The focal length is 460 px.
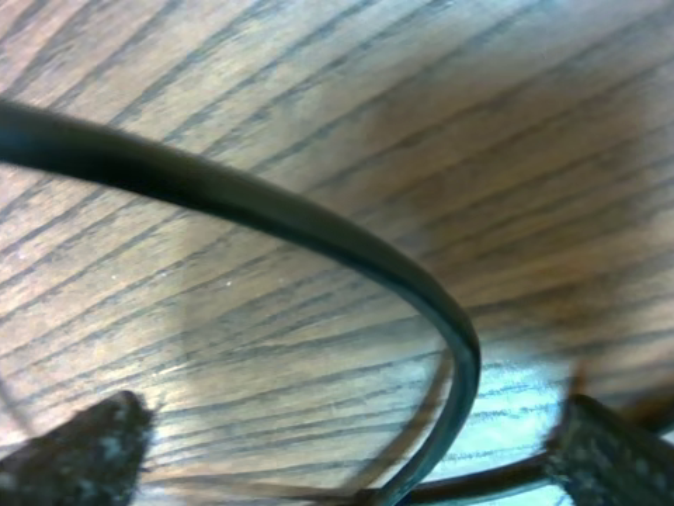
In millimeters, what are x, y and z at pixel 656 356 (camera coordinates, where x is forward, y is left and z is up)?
(86, -63, -20)

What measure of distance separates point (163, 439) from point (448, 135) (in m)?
0.112

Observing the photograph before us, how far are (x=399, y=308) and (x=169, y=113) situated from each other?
0.064 m

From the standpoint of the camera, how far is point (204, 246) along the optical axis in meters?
0.105

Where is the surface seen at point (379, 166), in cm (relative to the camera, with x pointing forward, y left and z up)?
(8.8, -0.8, 1.7)

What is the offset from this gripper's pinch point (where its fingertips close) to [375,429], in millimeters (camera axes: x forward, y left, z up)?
(15, -4, -8)

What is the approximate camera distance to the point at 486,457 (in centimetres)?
10.4

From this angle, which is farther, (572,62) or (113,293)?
(113,293)

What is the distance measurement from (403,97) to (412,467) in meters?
0.085

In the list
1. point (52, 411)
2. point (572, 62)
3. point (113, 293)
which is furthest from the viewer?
point (52, 411)

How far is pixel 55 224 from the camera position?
0.377 ft

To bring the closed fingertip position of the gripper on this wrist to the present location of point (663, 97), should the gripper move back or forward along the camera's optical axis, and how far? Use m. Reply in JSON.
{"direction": "back", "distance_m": 0.023}

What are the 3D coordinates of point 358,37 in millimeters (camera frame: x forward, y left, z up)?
(82, -4, 39)

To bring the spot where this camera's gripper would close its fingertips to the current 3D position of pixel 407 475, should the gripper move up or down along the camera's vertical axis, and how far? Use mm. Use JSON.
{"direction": "down", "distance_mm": 20}

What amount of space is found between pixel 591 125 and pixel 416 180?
32mm

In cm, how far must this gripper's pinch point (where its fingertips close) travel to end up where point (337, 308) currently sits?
2.4

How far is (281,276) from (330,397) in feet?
0.106

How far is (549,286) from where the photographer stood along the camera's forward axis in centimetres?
8.7

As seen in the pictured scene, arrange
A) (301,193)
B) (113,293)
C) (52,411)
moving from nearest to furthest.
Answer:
(301,193), (113,293), (52,411)

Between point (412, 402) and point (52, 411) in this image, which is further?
point (52, 411)

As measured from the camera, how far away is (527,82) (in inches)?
3.01

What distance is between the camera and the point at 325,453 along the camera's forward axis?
0.382ft

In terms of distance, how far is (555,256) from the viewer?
0.085m

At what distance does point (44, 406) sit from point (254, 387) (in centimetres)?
7.1

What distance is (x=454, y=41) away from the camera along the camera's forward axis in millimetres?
78

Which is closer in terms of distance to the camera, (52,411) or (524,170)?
(524,170)

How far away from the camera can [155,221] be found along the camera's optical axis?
10.7cm
